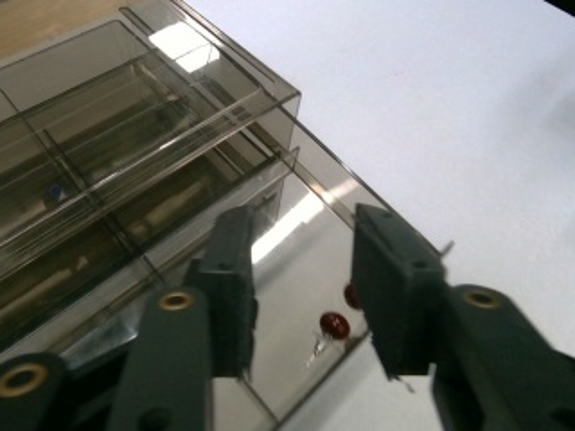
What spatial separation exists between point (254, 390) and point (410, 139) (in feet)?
0.657

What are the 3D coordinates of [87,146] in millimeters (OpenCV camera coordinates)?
(-127, -44, 238)

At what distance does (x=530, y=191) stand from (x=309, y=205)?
0.156 metres

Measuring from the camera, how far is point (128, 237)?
0.218 m

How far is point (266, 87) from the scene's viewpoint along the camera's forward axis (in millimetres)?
143

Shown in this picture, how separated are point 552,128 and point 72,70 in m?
0.339

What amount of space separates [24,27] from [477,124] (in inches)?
14.68

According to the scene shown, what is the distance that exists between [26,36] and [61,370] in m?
0.349

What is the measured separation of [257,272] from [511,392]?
6.92 inches

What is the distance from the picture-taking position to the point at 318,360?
7.94 inches

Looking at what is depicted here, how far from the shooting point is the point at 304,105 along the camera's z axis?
0.290 meters

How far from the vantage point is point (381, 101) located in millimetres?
302

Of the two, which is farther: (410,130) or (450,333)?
(410,130)

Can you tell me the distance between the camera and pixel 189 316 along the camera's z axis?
6.9 cm

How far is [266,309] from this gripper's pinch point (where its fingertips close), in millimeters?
107

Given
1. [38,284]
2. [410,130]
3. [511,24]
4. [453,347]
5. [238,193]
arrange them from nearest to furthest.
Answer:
1. [453,347]
2. [238,193]
3. [38,284]
4. [410,130]
5. [511,24]

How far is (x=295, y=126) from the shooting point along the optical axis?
0.482 feet

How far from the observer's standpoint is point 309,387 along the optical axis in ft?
0.639

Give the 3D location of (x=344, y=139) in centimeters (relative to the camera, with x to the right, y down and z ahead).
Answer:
(3.9, -5.4, 27.9)

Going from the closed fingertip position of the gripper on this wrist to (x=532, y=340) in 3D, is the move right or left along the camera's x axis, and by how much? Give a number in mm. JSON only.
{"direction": "right", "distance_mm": 35}

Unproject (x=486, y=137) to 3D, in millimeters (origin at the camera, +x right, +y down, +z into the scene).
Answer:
(146, -58, 297)

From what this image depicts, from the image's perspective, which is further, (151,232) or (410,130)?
(410,130)

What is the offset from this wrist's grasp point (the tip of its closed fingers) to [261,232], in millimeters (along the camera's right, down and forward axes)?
(-18, 3, 119)

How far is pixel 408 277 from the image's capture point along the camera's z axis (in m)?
0.074

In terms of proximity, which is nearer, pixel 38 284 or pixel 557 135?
pixel 38 284

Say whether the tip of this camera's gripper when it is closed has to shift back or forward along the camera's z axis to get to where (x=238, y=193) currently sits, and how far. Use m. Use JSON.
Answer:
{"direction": "forward", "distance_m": 0.038}

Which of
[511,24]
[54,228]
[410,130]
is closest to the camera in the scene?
[54,228]
